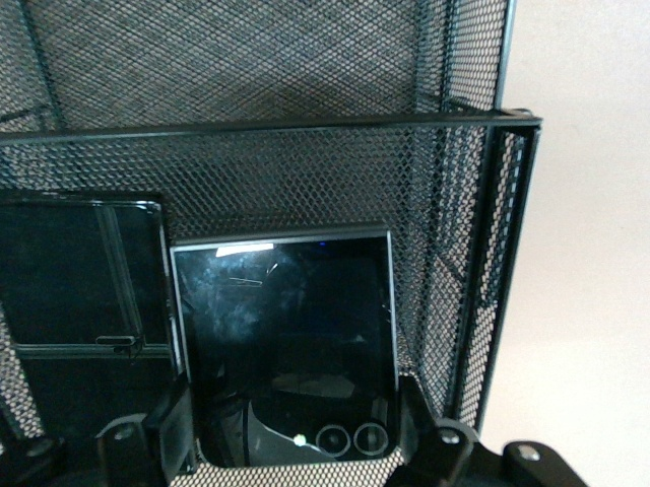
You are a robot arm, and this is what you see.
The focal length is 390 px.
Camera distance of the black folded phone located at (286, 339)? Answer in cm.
13.8
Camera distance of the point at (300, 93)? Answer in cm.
26.5
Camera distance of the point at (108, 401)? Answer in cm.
18.8
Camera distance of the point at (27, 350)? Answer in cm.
17.5
